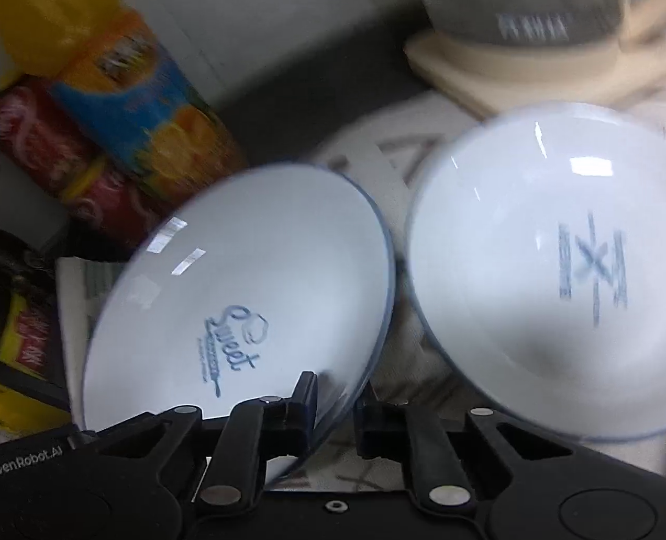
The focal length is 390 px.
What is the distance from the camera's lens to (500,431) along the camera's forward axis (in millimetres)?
78

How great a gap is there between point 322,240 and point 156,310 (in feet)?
0.373

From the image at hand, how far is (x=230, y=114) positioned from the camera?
0.301 metres

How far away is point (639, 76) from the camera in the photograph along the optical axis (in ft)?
0.585

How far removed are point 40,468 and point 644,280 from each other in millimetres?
227

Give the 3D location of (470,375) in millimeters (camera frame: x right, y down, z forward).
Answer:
(50, 38, 131)

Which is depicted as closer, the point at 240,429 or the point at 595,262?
the point at 240,429

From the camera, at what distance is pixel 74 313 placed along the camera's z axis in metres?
0.215

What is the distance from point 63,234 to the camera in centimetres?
29.6

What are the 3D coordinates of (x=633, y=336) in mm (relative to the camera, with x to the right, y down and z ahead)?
(135, 28, 134)

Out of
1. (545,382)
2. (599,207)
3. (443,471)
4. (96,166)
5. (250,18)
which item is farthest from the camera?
(250,18)

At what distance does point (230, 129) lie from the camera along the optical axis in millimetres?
300

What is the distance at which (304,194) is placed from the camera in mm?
195

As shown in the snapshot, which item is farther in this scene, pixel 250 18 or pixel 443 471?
pixel 250 18

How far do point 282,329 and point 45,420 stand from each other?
0.176 meters

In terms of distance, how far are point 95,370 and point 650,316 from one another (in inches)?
11.98

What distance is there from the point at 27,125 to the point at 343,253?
240 millimetres

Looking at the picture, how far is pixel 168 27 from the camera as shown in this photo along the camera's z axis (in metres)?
0.246

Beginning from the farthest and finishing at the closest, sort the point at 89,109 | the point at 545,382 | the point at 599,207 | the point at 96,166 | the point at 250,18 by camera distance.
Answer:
the point at 250,18 > the point at 96,166 > the point at 89,109 > the point at 599,207 > the point at 545,382

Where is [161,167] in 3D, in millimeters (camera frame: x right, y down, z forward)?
(-116, -70, 239)

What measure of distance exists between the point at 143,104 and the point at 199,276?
114 mm

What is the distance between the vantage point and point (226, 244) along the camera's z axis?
0.708 ft
